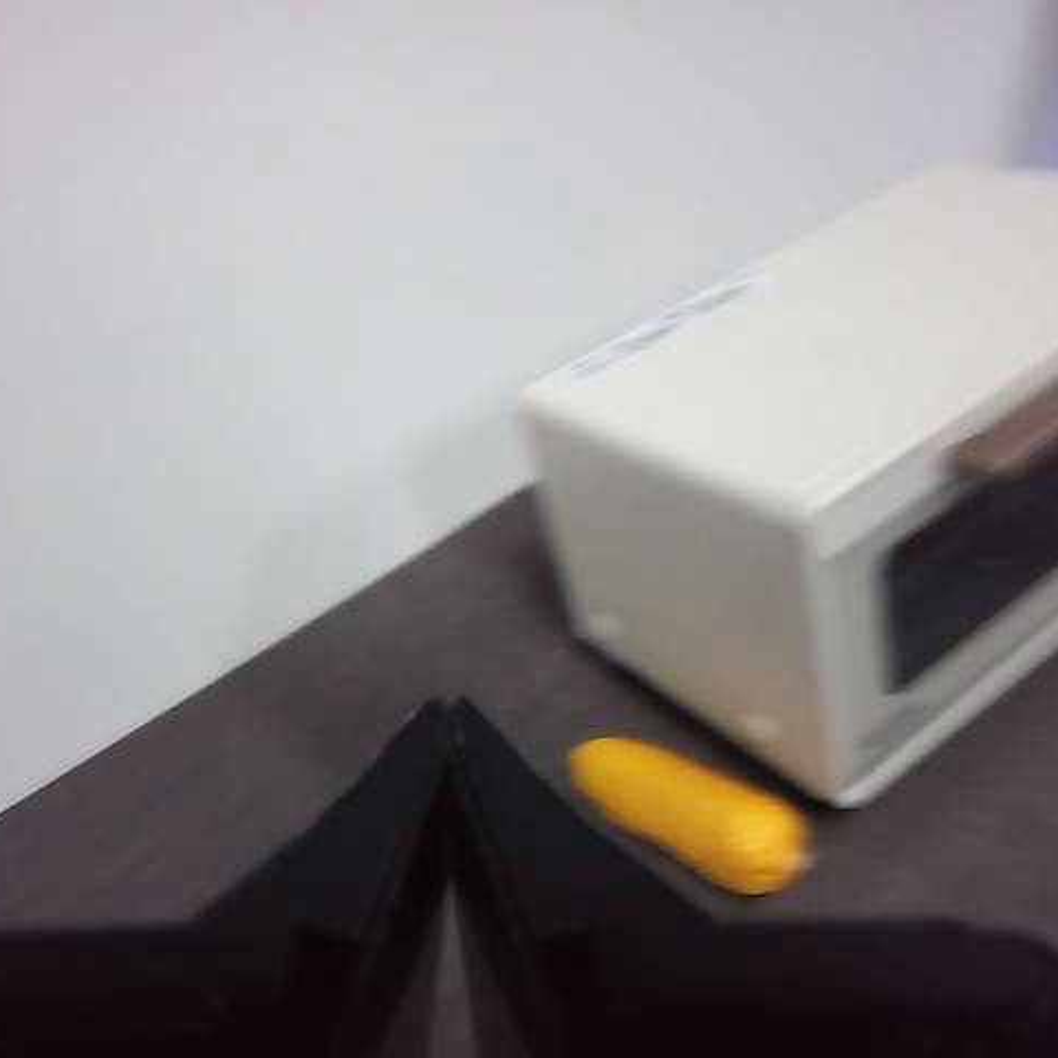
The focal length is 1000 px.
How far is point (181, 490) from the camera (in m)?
0.68
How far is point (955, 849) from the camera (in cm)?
47.6
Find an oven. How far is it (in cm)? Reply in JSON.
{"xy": [827, 488], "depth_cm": 42.3}
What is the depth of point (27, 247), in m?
0.59
